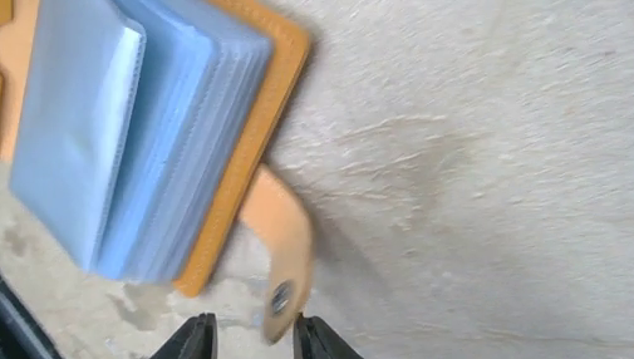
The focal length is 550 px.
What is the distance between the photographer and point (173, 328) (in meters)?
0.210

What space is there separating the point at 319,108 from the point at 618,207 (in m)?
0.081

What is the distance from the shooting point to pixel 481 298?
0.162 metres

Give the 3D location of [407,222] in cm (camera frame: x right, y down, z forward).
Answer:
(2.6, 1.3, 16.2)

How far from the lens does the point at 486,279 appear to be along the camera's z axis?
0.160 metres

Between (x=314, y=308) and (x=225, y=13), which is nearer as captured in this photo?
(x=225, y=13)

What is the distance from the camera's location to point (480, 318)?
165mm

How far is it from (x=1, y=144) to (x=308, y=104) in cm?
13.0

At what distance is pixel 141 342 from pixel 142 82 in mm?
121

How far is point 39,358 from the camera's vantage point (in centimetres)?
25.3

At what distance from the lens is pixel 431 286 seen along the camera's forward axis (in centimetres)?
16.6

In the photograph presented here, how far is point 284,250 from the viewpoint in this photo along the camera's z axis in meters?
0.164

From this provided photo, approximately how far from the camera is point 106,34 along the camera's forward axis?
0.142m

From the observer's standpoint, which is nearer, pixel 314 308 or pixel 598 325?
pixel 598 325

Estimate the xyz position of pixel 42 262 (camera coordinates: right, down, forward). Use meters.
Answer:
(-0.120, 0.036, 0.224)

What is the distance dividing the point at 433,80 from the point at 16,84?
14.3 cm

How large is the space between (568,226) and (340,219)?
0.203 ft

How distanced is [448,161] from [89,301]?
160 mm

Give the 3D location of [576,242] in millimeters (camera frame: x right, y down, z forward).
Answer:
(67, 17, 149)

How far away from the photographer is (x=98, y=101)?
149 millimetres
